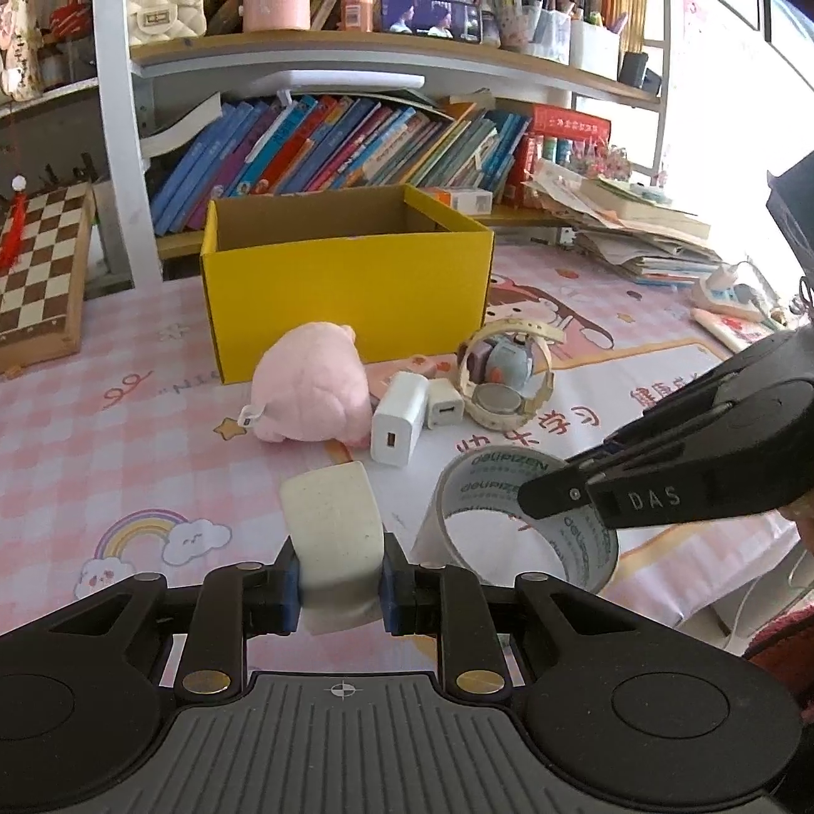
Edge to edge, the pink plush spans 2.9 inches.
Of the chessboard and the pink plush, the camera is farther from the chessboard.
The depth at the yellow box located at x=391, y=264 is 13.9 inches.
The range from the camera to the white charger located at x=397, y=422 is 11.5 inches.
